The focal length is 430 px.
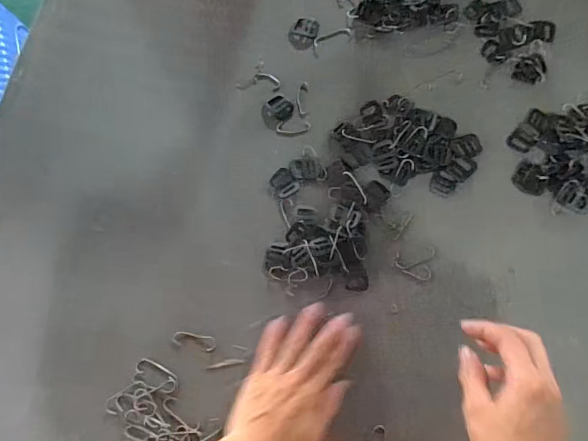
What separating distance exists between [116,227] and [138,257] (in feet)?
0.136

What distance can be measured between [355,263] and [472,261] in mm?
123

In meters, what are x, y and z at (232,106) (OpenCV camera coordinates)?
(-0.072, -0.133, 0.499)

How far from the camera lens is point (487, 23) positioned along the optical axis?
1.682 feet

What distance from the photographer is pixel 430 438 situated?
0.414 meters

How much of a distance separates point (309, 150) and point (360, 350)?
0.222 meters

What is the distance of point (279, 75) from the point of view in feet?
1.663

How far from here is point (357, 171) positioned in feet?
1.551

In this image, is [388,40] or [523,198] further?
[388,40]

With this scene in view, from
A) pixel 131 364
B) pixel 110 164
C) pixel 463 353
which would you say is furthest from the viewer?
pixel 110 164

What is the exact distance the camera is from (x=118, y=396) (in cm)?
42.3

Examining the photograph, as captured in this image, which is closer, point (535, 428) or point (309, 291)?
point (535, 428)

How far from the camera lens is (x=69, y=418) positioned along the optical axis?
418 mm

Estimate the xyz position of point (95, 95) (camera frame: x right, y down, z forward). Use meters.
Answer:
(-0.226, -0.142, 0.488)

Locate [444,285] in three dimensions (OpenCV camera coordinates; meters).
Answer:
(0.157, 0.068, 0.446)

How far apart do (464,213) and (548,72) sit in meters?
0.198

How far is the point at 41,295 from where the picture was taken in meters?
0.445

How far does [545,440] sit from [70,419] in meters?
0.410

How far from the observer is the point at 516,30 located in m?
0.505

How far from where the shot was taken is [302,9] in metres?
0.525

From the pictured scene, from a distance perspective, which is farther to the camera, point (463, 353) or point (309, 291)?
point (309, 291)

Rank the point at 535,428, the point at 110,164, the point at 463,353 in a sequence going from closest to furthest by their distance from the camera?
the point at 535,428, the point at 463,353, the point at 110,164

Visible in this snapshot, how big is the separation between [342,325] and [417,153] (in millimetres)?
204
